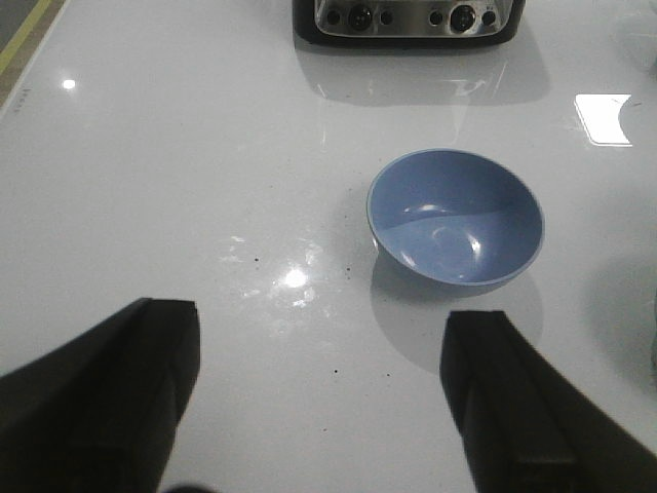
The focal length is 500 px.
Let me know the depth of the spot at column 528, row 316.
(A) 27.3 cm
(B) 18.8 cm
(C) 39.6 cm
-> (C)
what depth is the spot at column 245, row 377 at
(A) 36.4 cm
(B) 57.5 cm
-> (A)
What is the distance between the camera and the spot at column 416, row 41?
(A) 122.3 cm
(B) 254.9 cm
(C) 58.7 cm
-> (C)
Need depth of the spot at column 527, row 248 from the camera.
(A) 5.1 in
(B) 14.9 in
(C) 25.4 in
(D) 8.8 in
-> (B)
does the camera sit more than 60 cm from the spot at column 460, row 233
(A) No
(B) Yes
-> (A)
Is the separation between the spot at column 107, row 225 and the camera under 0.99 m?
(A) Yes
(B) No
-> (A)
